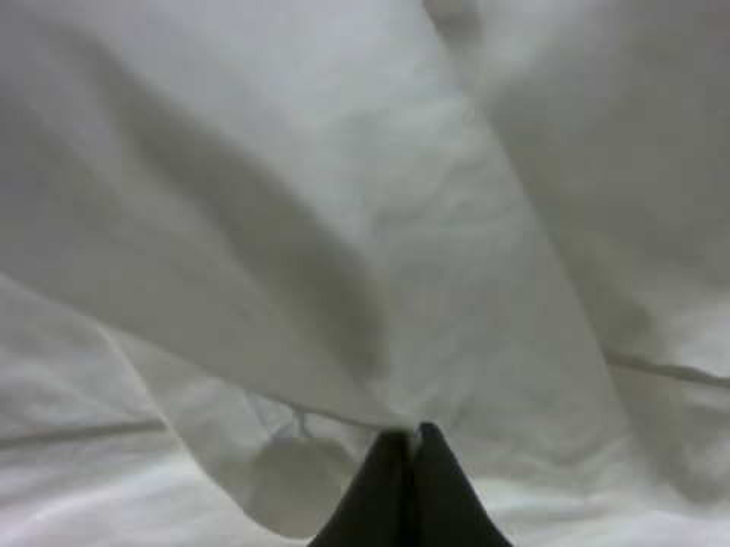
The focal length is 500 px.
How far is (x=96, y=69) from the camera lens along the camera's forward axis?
0.079m

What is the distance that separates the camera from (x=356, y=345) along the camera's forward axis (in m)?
0.105

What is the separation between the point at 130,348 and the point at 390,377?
2.00 inches

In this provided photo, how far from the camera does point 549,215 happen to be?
0.122 m

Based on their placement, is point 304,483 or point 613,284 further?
point 613,284

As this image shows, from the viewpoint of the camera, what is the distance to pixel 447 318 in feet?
0.356

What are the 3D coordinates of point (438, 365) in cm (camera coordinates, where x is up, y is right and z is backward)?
(-2.1, 1.7, -11.0)

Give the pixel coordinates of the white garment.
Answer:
(307, 260)

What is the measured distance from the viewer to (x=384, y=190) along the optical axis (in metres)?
0.098

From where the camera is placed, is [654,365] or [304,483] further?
[654,365]

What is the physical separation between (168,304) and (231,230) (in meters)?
0.017

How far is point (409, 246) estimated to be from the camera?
0.103m

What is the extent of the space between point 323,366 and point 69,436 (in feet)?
0.149

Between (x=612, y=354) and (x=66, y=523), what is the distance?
0.142m

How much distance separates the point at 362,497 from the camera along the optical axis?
6.6 cm

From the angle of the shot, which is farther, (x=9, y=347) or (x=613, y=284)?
(x=613, y=284)

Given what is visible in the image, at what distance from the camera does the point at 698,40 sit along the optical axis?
120 millimetres

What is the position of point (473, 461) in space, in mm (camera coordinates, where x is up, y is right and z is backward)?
(-45, 26, -117)
